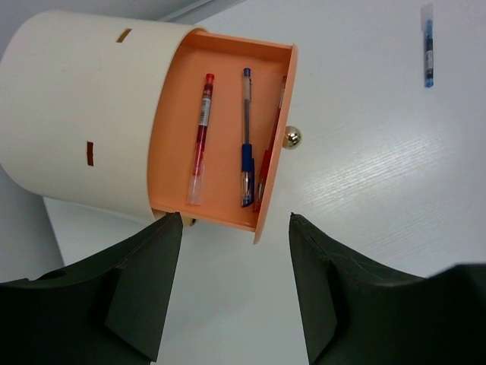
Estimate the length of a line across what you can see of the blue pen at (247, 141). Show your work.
Real size ≈ 14.8 cm
Opposite edges: (247, 68), (247, 205)
Size in the image = 205 - 68 = 137 px
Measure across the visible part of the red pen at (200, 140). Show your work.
Real size ≈ 14.1 cm
Opposite edges: (193, 204), (208, 74)
Size in the image = sqrt((208 - 193)^2 + (204 - 74)^2) = 131 px
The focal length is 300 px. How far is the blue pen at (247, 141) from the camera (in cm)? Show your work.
Distance from the camera = focal length * real size / size in the image = 300 * 14.8 / 137 = 32.4 cm
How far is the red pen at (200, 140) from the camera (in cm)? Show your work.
Distance from the camera = focal length * real size / size in the image = 300 * 14.1 / 131 = 32.3 cm
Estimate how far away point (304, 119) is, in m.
0.493
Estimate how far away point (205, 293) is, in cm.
47.6
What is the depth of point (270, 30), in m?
0.519
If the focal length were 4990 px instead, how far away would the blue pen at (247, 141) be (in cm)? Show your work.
Distance from the camera = focal length * real size / size in the image = 4990 * 14.8 / 137 = 539.1 cm
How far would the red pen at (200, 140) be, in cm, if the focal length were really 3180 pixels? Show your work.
Distance from the camera = focal length * real size / size in the image = 3180 * 14.1 / 131 = 342.3 cm
